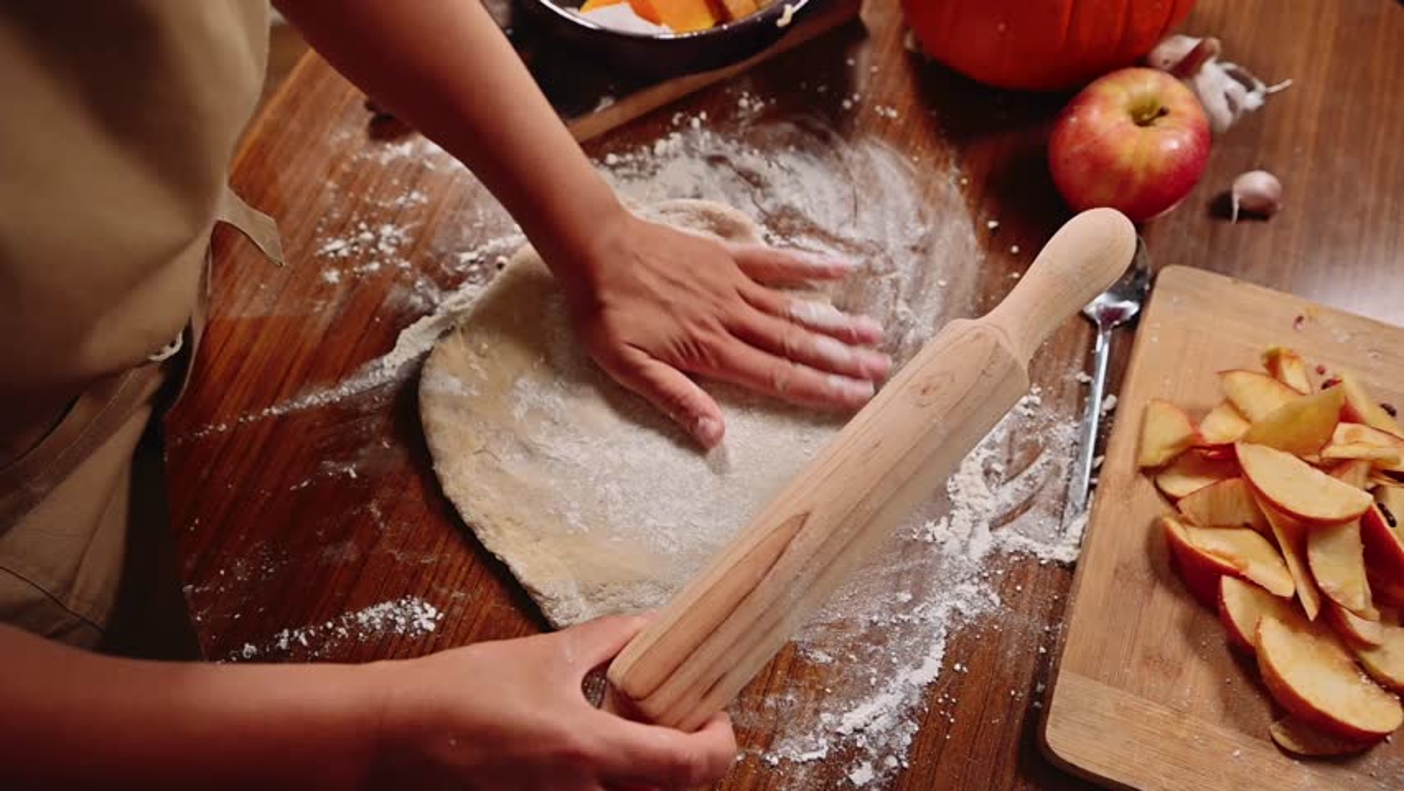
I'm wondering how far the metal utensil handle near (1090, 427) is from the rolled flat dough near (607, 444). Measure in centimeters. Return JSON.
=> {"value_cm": 25.1}
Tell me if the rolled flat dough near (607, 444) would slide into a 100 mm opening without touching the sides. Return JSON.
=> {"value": false}
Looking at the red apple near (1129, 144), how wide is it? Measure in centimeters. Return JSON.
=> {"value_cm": 8.1}
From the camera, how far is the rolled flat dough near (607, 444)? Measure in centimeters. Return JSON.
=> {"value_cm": 75.6}
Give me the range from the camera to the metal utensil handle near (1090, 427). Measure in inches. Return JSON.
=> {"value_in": 30.1}
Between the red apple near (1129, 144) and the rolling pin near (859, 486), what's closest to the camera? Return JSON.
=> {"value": "rolling pin"}
